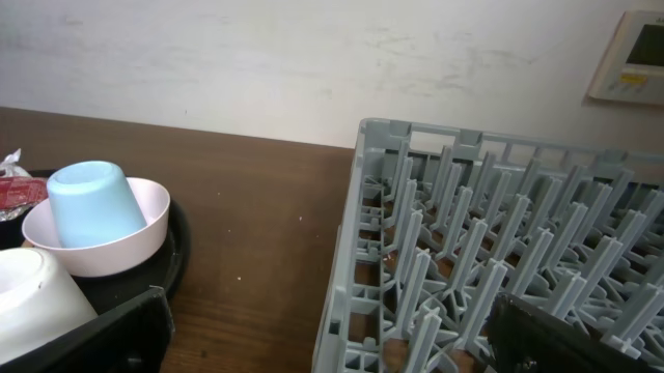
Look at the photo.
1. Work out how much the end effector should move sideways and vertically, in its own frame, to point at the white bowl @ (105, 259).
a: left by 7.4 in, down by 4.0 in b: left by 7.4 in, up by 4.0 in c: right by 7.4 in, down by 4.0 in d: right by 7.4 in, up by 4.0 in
a: left by 7.4 in, down by 4.0 in
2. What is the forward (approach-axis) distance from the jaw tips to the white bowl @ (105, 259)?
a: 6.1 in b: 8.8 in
a: 6.1 in
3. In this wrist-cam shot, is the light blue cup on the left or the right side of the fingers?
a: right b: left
b: left
